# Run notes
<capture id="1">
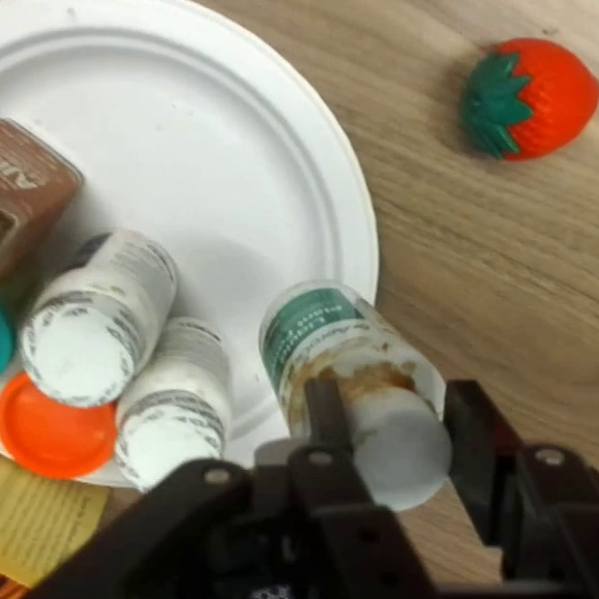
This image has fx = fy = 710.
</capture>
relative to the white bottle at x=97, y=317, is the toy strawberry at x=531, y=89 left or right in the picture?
Right
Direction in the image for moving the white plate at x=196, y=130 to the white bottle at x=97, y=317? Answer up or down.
Down
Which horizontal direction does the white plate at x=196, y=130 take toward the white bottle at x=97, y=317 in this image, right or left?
Left
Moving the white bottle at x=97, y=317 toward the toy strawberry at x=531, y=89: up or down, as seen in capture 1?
Up
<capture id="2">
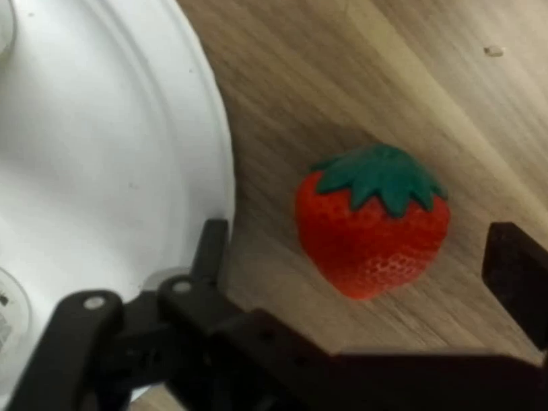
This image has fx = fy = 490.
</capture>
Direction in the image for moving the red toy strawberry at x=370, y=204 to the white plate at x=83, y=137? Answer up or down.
Up
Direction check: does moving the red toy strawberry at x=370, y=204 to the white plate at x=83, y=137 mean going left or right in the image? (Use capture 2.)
Left
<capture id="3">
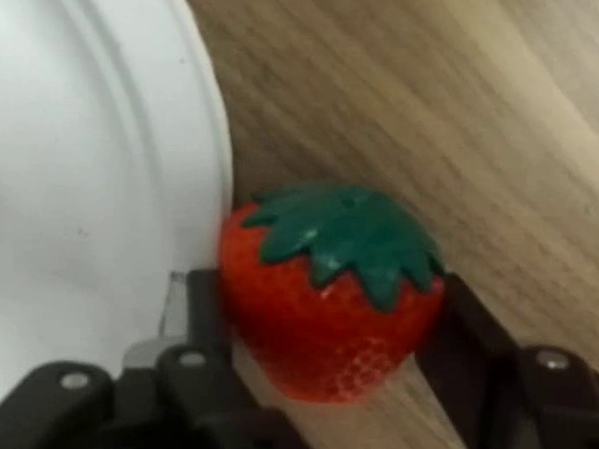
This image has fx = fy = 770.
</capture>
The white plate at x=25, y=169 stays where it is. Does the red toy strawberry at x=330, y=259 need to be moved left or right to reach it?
Left
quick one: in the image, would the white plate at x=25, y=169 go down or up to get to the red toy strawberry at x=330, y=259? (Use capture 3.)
Down
